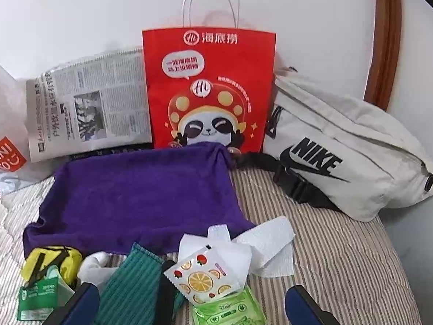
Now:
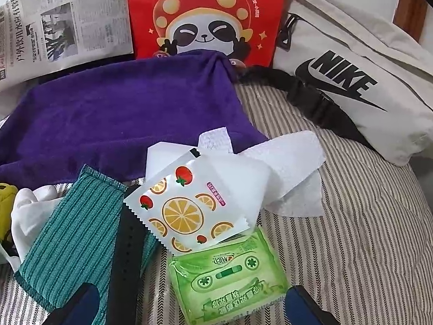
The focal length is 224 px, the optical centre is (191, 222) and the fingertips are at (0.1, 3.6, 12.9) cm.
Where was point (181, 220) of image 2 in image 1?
[199, 284]
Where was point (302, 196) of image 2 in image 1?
[277, 262]
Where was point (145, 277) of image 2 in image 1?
[176, 319]
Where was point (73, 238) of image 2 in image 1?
[129, 293]
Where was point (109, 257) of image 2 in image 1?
[153, 306]
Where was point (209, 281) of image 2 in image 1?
[217, 319]
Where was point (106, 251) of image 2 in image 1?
[151, 302]
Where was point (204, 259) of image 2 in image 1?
[213, 306]
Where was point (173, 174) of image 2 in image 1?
[195, 258]
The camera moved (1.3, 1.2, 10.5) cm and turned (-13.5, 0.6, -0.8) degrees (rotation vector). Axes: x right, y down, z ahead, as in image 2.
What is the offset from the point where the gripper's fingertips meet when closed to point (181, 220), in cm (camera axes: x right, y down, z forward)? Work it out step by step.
Same point in image 1: (199, 284)
Lens distortion: small
Corrected for the turn = (199, 284) rotated by (13.5, -0.6, 0.8) degrees = (196, 230)
Parallax in x = 196 - 181 = 15 px
Pixels from centre = 196 - 191 = 5 px
Depth = (focal length * move right - pixels from centre * move ahead) / parallax = (224 * 1.3 - 5 * 10.5) / 15 = (291.2 - 52.5) / 15 = 238.7 / 15 = 15.9 cm
Right of the camera = (x - centre x) * depth / focal length = (181 - 191) * 15.9 / 224 = -0.7 cm
Down from the camera = (y - centre y) * depth / focal length = (220 - 222) * 15.9 / 224 = -0.1 cm
Offset = (right, down, depth) - fingertips = (-0.7, -0.1, 15.9) - (0.1, 3.6, 12.9) = (-0.8, -3.7, 3.0) cm
Between the fingers? no
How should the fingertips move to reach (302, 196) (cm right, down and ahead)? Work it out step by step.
Same point in image 1: (277, 262)
Lens distortion: too large to triangulate
Depth by eye ~ 18.8 cm
Right of the camera ~ 10.2 cm
Down from the camera ~ -2.4 cm
Offset = (right, down, depth) - fingertips = (10.2, -2.4, 18.8) - (0.1, 3.6, 12.9) = (10.1, -6.0, 5.9) cm
Between the fingers? no
